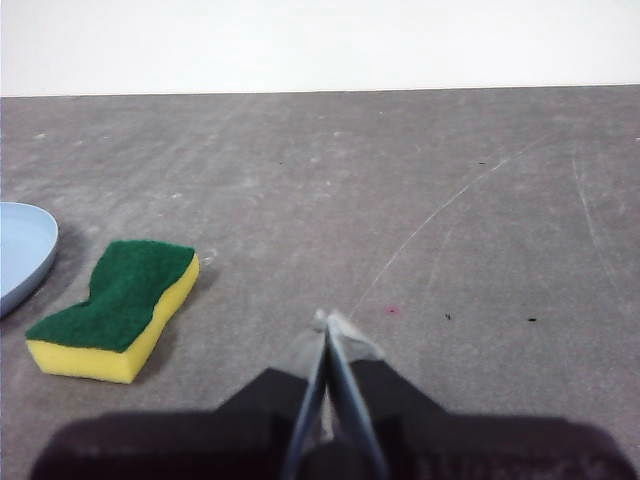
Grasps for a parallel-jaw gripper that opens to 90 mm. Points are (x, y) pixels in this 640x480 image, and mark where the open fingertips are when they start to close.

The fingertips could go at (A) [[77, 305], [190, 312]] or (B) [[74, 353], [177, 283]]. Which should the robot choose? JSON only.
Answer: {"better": "A", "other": "too_narrow"}

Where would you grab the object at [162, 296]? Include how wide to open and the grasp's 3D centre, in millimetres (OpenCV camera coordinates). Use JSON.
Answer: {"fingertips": [[81, 300], [178, 338]], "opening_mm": 89, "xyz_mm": [-135, 53, 303]}

